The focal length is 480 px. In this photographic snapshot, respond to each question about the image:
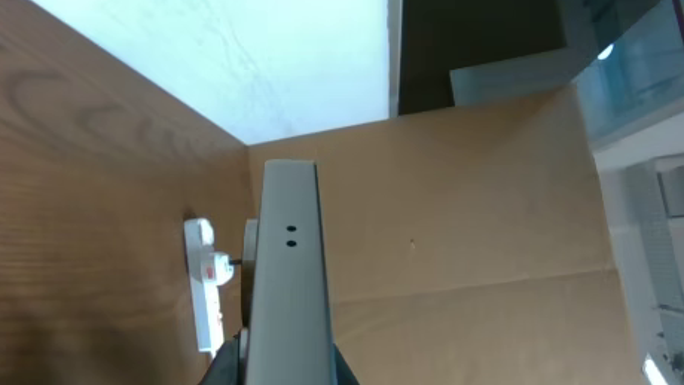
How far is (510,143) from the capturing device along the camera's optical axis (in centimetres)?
111.0

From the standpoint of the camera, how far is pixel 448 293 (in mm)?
1100

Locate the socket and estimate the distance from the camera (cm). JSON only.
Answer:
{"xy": [205, 298], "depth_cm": 73.1}

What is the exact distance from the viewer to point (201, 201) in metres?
0.841

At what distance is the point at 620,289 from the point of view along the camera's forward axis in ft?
3.451

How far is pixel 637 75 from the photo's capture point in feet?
10.490

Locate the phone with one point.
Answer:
(290, 284)

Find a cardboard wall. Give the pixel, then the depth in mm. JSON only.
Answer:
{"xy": [486, 254], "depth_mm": 1097}

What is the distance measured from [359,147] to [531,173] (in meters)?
0.384

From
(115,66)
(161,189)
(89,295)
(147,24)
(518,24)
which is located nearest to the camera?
(89,295)

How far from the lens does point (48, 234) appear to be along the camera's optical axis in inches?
16.87

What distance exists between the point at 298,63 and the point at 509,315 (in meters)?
0.717

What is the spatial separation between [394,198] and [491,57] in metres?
0.367

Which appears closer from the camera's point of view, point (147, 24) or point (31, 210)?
point (31, 210)

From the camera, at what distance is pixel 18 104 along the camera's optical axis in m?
0.415

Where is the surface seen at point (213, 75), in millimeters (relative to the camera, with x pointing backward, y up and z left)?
(-727, 180, 198)

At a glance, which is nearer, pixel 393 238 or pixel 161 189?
pixel 161 189

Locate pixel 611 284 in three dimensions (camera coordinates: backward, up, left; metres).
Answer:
(-1.056, -0.192, -0.557)

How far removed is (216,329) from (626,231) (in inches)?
146.24

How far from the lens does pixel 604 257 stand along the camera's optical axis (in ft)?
3.482
